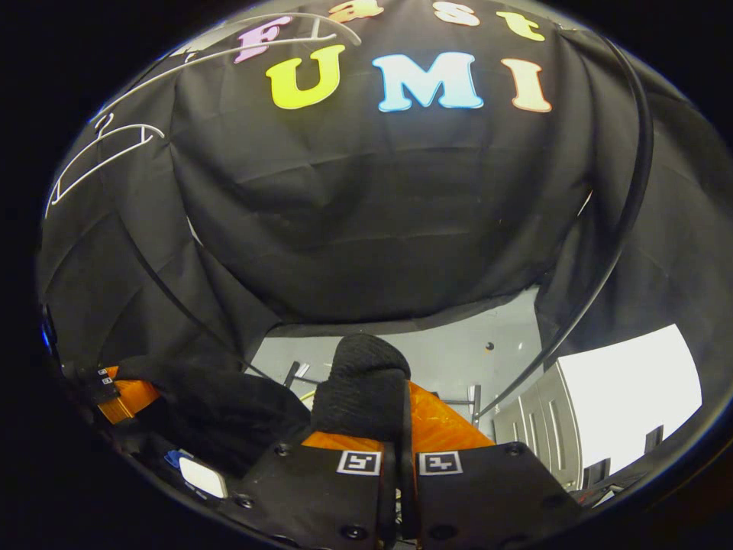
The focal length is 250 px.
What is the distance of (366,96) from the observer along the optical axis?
57.0cm

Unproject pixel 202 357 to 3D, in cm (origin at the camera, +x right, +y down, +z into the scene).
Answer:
(-83.2, 44.4, 94.5)

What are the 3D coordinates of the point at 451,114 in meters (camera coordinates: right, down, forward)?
(0.240, -0.569, 0.567)

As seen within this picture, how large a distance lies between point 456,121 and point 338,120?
0.37 meters

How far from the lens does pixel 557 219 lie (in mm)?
778

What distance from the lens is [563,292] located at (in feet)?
2.97

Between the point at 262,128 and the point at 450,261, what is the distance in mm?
939

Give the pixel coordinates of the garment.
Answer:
(362, 382)

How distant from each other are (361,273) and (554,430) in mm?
923

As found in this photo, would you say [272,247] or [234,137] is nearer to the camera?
[234,137]

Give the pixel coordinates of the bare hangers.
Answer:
(98, 156)

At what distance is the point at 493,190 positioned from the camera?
0.73m

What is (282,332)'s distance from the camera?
1.33 m

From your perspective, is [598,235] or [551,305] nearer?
[598,235]

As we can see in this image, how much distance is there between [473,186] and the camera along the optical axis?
73.1cm

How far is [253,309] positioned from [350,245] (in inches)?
28.57

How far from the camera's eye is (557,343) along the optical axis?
0.27 metres

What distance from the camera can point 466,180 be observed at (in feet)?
2.36
